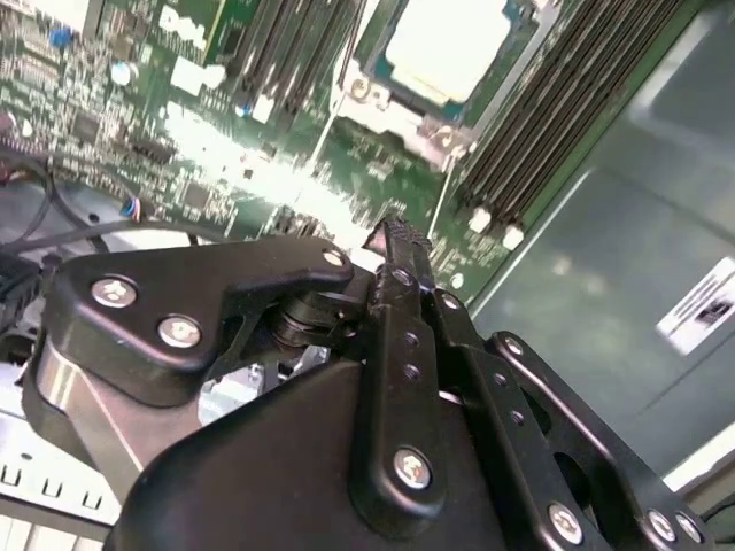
Question: how much deeper in the frame is the point at (x=555, y=231) than the point at (x=319, y=41)
No need to be exact.
Answer: Depth-wise, the point at (x=555, y=231) exceeds the point at (x=319, y=41) by 31 millimeters.

Question: In this image, which is closer: the point at (x=713, y=357) or the point at (x=366, y=179)?
Answer: Comparing the point at (x=713, y=357) with the point at (x=366, y=179), the nearer to the camera is the point at (x=713, y=357).

Question: how far is the cpu cover at (x=427, y=134) from the point at (x=681, y=392) in real life
No need to be exact.
Answer: The distance from the point at (x=681, y=392) to the cpu cover at (x=427, y=134) is 145 millimeters.

